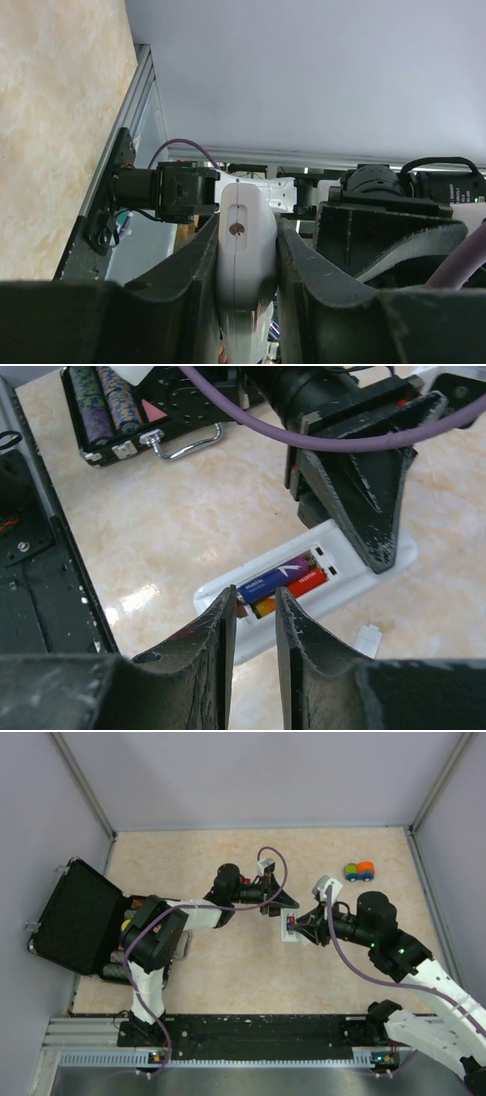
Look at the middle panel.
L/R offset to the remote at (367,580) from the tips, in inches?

right 2.4 inches

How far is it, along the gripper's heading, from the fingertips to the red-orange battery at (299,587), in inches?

0.8 inches

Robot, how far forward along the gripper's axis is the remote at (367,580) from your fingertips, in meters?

0.025 meters

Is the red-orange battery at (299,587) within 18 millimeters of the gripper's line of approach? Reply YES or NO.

NO

